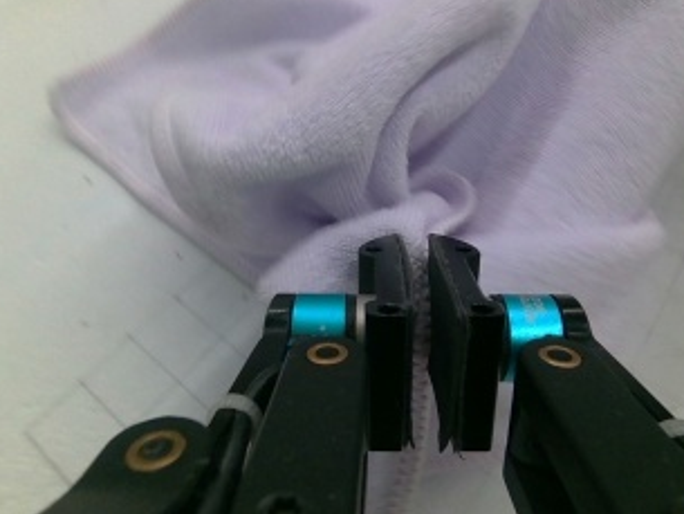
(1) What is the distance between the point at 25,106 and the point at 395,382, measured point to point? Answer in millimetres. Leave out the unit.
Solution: 228
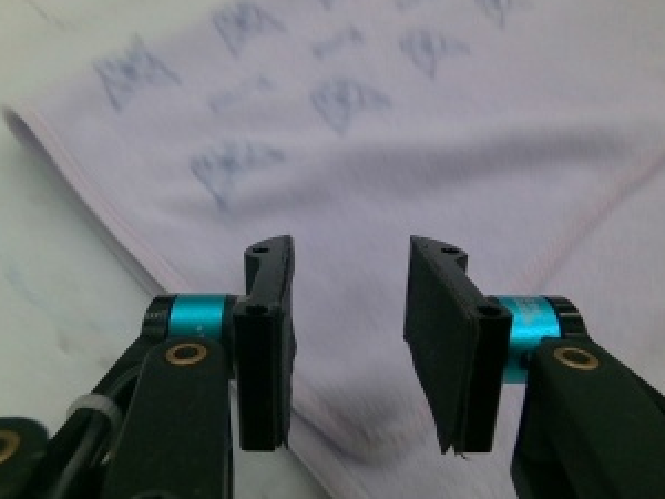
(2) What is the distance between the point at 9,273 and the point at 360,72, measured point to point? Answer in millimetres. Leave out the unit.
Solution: 151
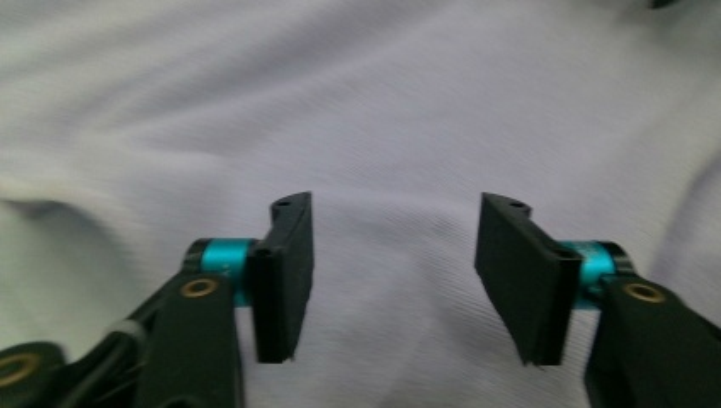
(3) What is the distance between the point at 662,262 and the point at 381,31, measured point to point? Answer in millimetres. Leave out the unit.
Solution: 174
